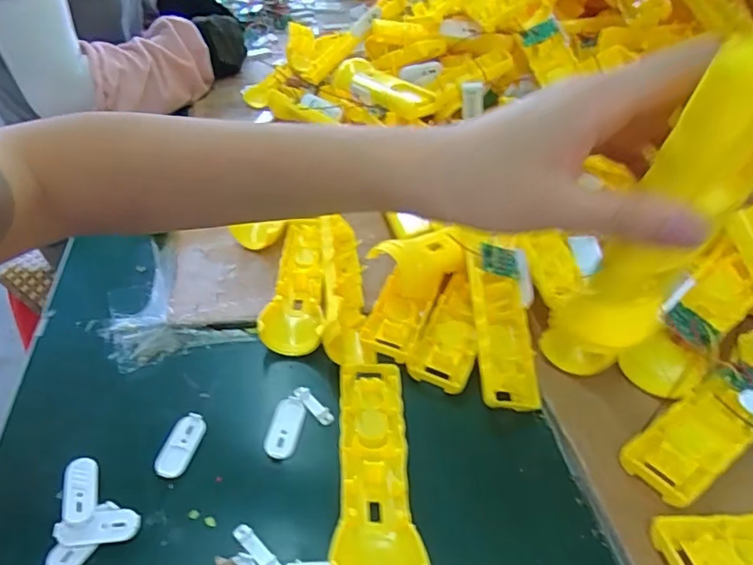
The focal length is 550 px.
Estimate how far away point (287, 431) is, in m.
0.396
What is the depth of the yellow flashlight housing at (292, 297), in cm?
49.2
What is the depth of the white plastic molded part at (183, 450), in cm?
39.3
